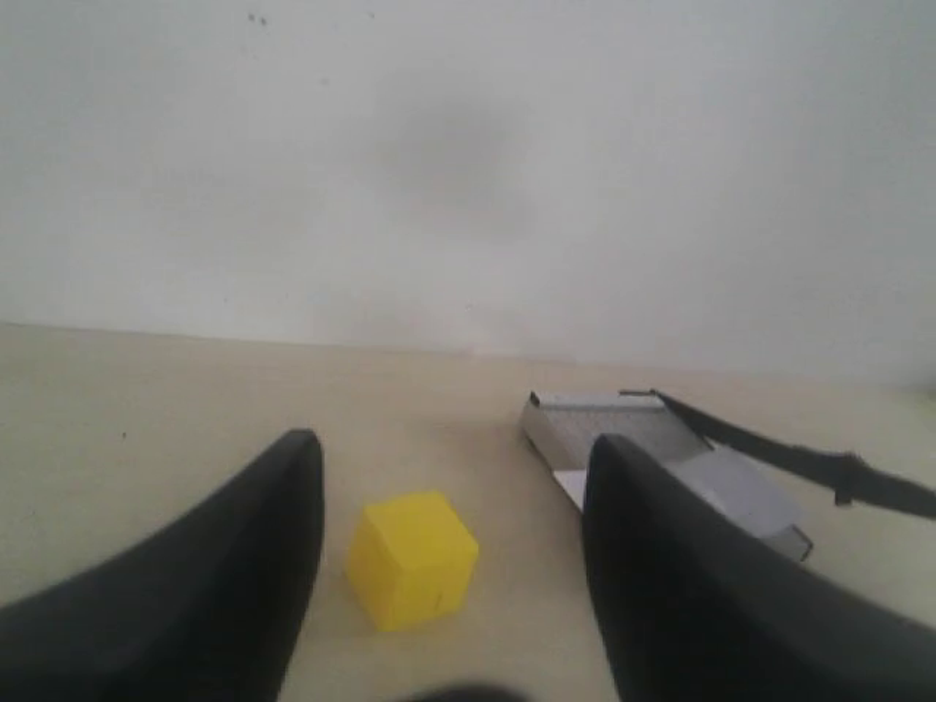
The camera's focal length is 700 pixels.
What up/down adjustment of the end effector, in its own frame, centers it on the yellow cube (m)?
In the tool frame, the up-or-down offset from the tool line to the yellow cube is 0.230m down.
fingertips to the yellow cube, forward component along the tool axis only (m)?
In the pointing direction, the distance still to close between the jaws and the yellow cube is 0.271m.
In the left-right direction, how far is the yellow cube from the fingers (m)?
The TCP must translate sideways to align with the yellow cube, by 0.024m to the left.
